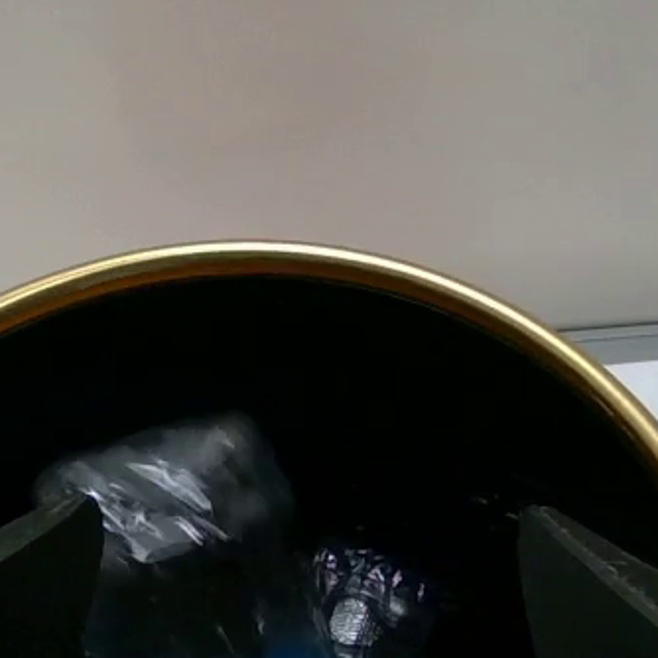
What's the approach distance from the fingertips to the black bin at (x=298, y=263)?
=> To be level with the black bin at (x=298, y=263), the gripper must still advance 9.5 cm.
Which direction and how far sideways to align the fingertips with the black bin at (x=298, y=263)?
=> The left-right offset of the black bin at (x=298, y=263) with respect to the end effector is 0.6 cm to the left.
